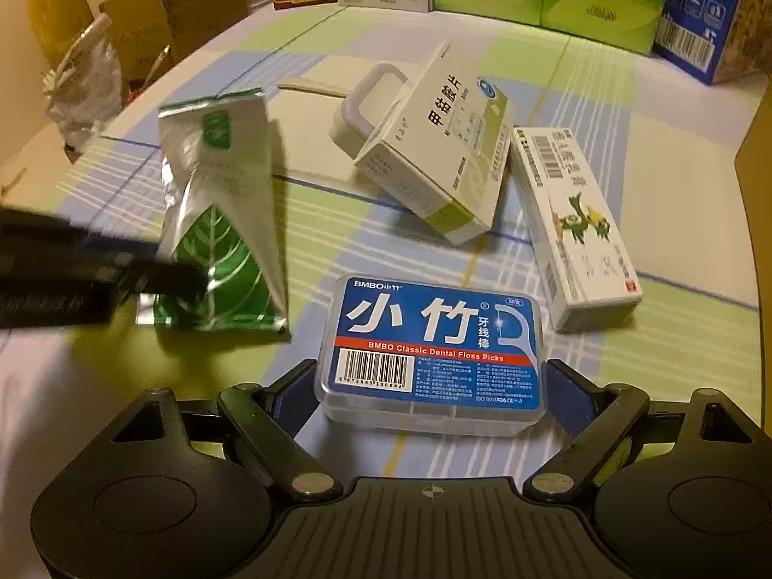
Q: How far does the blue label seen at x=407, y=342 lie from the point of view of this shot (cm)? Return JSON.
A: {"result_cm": 13}
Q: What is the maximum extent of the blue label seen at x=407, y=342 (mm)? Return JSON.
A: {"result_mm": 67}
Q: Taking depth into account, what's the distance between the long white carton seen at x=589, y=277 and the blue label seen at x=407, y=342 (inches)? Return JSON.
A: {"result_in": 4}
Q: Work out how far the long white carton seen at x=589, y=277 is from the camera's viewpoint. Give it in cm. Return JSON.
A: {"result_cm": 17}
